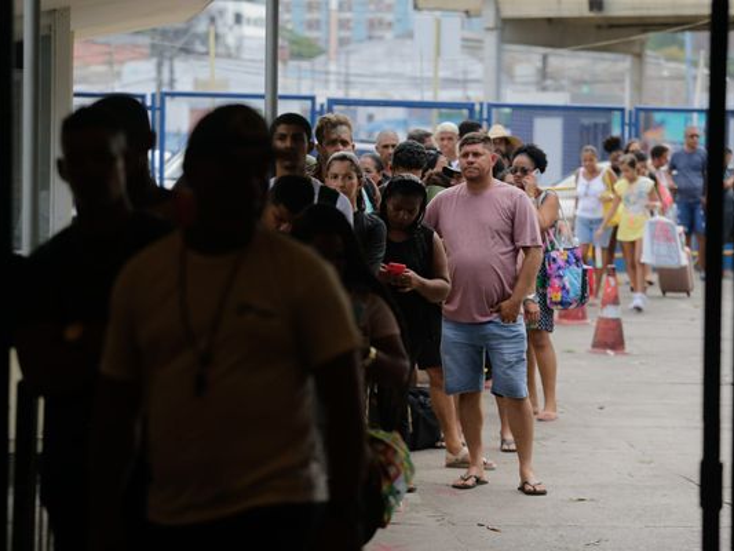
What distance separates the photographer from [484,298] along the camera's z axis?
9.00 meters

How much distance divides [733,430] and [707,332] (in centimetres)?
32

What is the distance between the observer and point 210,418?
3677 mm

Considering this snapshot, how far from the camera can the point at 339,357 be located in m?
3.74

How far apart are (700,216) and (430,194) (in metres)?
13.5

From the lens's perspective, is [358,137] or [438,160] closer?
[438,160]

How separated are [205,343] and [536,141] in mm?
20444

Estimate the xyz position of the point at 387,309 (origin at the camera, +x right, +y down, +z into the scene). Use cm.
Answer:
(7, 11, 536)

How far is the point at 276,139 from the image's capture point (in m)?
6.87

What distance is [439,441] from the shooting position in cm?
1054

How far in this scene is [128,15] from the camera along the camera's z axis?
12551 millimetres

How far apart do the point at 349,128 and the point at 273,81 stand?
90 cm

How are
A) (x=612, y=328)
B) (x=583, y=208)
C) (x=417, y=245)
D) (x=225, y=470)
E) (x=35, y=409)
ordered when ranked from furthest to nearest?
(x=583, y=208) → (x=612, y=328) → (x=417, y=245) → (x=35, y=409) → (x=225, y=470)

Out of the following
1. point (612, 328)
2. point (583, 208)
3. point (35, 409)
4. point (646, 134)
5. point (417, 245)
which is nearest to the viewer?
point (35, 409)

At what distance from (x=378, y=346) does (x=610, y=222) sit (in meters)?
15.5

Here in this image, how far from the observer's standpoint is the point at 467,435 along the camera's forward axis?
9.24 metres

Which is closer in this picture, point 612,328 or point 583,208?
point 612,328

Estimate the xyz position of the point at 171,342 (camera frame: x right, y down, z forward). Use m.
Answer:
(-0.44, 0.15, 3.72)

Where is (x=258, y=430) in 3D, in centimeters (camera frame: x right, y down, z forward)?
(-25, 35, 369)

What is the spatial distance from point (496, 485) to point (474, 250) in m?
1.38

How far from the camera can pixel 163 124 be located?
21.2 m

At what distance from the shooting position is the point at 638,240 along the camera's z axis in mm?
20132

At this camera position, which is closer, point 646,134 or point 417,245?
point 417,245
